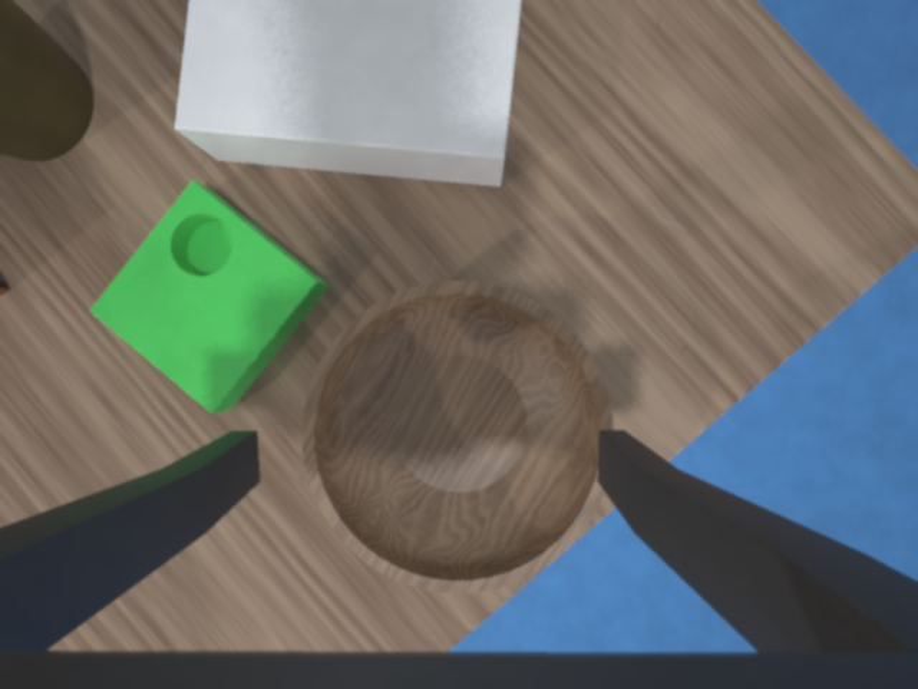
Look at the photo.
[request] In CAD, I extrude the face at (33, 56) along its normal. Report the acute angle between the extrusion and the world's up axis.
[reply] 82 degrees.
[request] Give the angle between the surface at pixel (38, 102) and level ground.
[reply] 82 degrees.
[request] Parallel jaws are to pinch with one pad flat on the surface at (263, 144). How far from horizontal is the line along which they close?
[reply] 0 degrees.
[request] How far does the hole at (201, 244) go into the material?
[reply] 1.0cm.
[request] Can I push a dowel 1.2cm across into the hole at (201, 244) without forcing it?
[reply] Yes.
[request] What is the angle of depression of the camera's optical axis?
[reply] 88 degrees.
